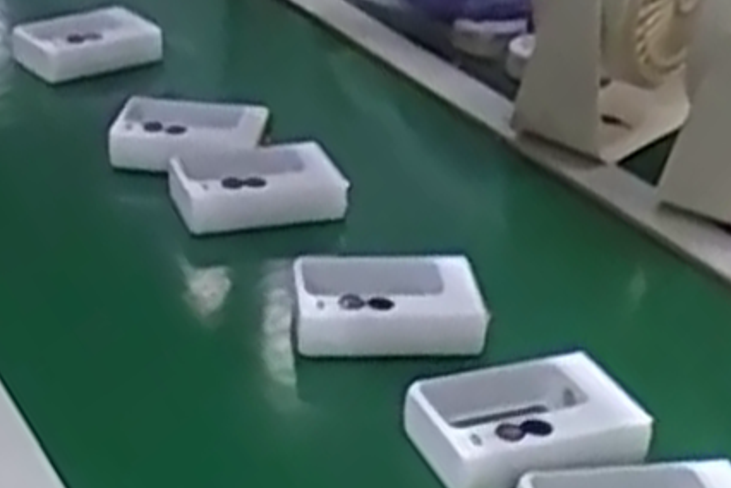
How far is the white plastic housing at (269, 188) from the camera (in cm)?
82.8
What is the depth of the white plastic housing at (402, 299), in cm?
72.1
